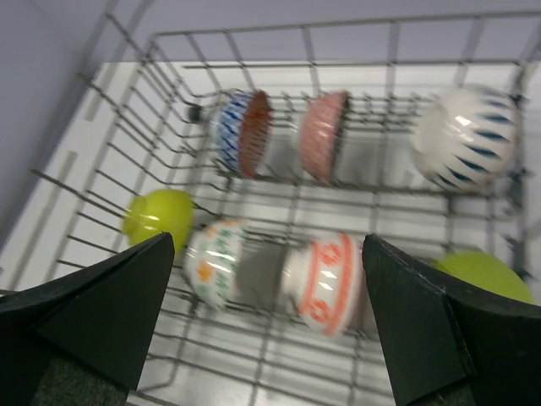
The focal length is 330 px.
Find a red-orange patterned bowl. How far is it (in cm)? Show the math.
Location: (325, 283)
Edge pixels: (313, 330), (328, 235)
Size in pixels = sqrt((328 - 313)**2 + (330 - 235)**2) = 96 px
True size ~ 10.0 cm
Distance = focal length * true size / size in pixels = 330 * 10.0 / 96 = 34.4 cm
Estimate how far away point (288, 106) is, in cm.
57.6
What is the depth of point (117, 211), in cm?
58.9
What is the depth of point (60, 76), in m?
0.72
